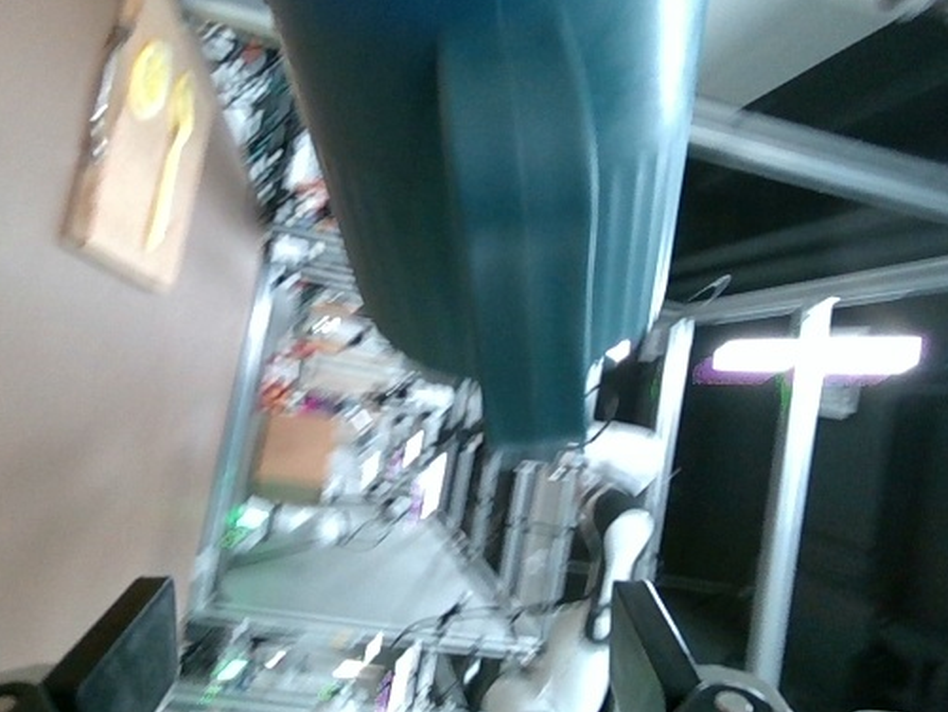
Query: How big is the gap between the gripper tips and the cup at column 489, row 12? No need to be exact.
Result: roughly 5 inches
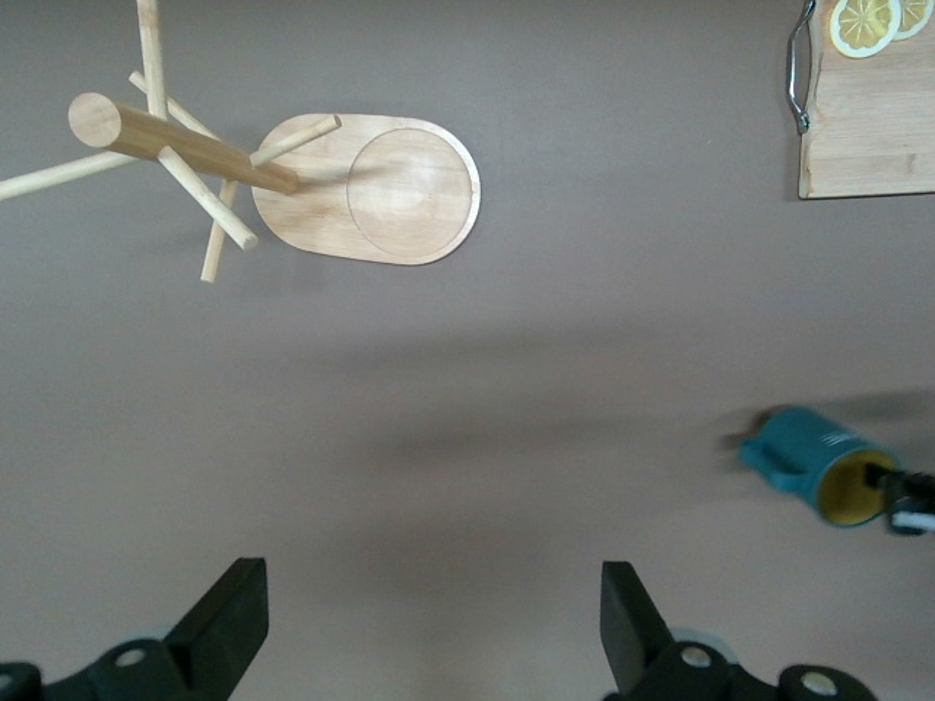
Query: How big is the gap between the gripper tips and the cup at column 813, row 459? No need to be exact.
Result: roughly 17 inches
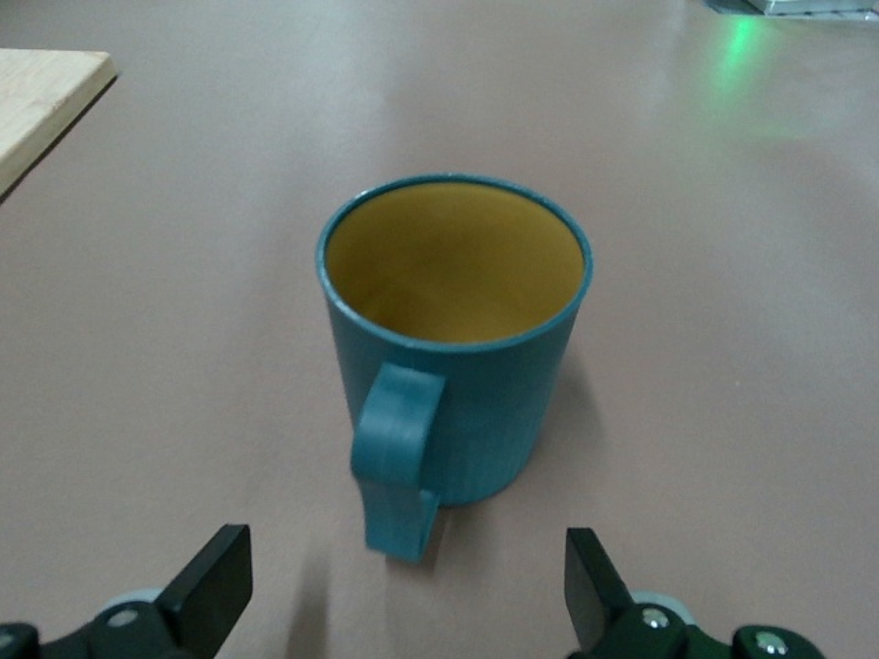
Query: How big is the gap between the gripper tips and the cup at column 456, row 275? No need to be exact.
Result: roughly 4 inches
